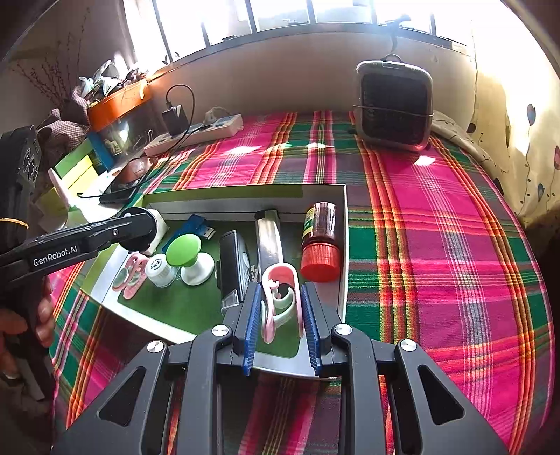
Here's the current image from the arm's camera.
Query: how far the point at (156, 172) from the point at (240, 75)
Answer in centimeters. A rough figure will do. Format: JSON
Result: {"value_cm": 32}
Query: how far the point at (128, 189) from the point at (413, 99)
Answer in centimeters. A rough figure will do. Format: JSON
Result: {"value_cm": 47}
Query: how far the point at (169, 104) from the point at (111, 259)
Answer in centimeters. A rough figure will do. Format: JSON
Result: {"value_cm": 39}
Query: At what distance from the camera does the point at (240, 75) appear? Answer in centimeters. A rough figure will do. Format: JSON
Result: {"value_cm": 42}
Query: Find how much deeper the point at (128, 189) is than the point at (111, 259) in this image. Answer in centimeters. A rough figure will do. Format: JSON
Result: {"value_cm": 12}
Query: Depth to the point at (156, 172), please. Answer in centimeters. A rough figure will do. Format: JSON
Result: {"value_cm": 35}
Query: Which of the point at (104, 156) and the point at (413, 99) is the camera farther from? Format: JSON
Result: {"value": "point at (104, 156)"}
Query: 30 centimeters — is the point at (169, 104) closer than that to the camera? Format: JSON
Result: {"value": false}
